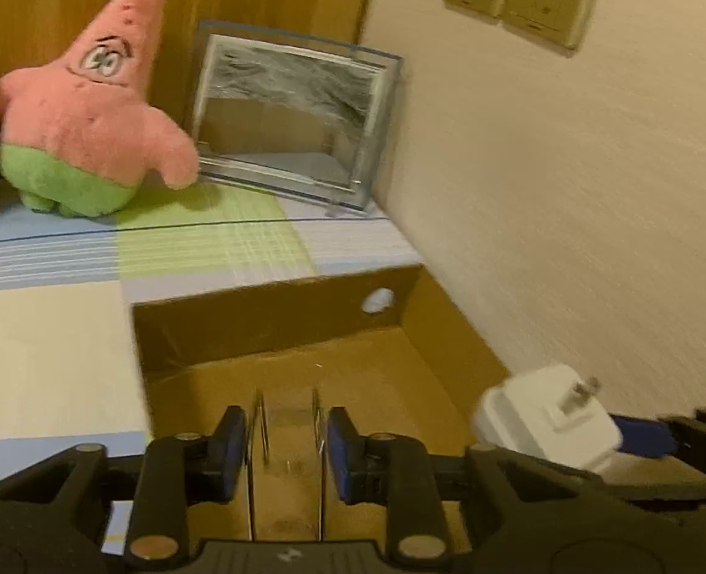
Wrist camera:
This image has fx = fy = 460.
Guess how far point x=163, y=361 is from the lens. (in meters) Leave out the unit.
0.280
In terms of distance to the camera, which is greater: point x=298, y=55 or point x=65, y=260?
point x=298, y=55
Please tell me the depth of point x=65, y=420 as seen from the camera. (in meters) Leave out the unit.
0.241
